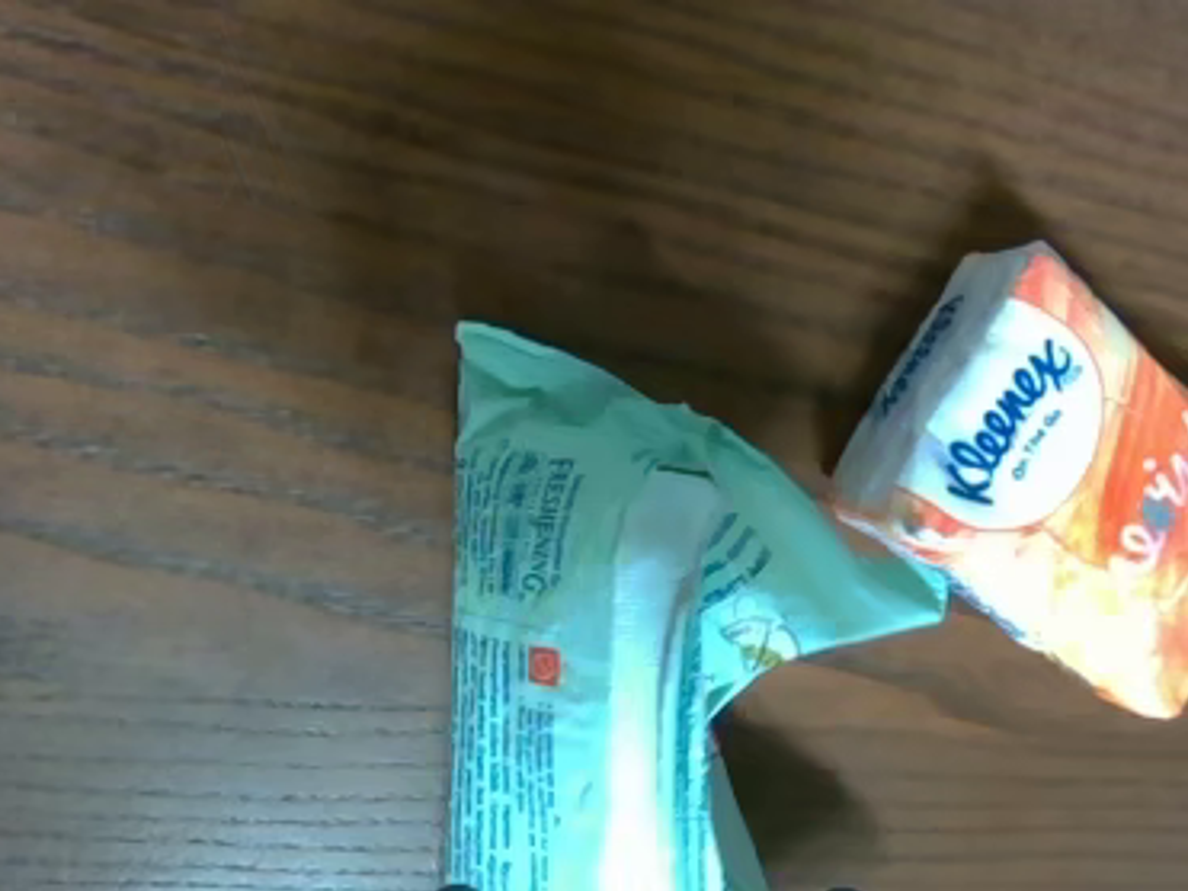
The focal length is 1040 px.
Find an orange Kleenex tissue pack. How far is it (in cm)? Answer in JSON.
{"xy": [1080, 482], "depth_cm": 16.5}
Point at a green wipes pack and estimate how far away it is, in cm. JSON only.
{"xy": [581, 738], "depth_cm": 14.0}
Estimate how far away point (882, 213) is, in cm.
18.4
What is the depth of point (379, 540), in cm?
17.2
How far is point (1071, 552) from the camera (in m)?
0.17
